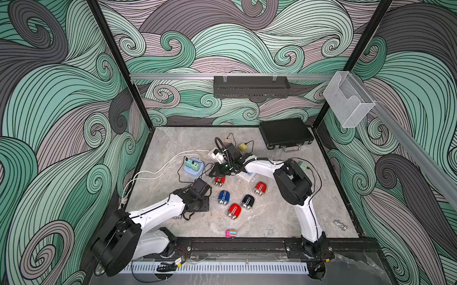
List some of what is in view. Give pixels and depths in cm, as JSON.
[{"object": "pink striped small box", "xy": [229, 234], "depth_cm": 76.6}, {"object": "red shaver front", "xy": [234, 210], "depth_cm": 82.9}, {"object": "black shaver", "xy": [248, 202], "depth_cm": 85.5}]
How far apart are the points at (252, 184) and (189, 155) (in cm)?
42.1
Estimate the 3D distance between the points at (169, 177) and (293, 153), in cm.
76.4
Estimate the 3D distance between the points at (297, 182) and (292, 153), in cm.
55.0
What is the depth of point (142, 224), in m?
0.448
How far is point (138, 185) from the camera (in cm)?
95.1
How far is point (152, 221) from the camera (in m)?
0.478
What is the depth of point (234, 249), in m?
0.762
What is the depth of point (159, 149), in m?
1.112
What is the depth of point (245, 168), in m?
0.729
